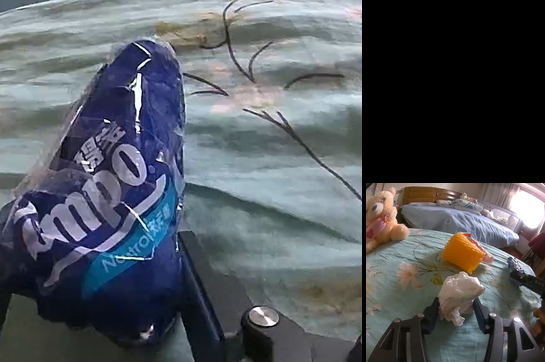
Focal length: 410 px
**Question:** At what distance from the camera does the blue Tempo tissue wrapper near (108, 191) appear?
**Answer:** about 3.7 inches

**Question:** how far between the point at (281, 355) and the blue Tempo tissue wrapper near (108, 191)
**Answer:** about 2.1 inches

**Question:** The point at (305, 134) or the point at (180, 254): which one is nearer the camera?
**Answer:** the point at (180, 254)

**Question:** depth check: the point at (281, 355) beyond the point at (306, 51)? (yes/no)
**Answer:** no

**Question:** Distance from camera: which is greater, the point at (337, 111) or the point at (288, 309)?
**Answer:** the point at (337, 111)

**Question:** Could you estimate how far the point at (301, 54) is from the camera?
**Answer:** about 6.1 inches

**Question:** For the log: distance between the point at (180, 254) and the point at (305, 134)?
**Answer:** about 2.5 inches

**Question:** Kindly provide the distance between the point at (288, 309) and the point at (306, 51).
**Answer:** about 4.0 inches

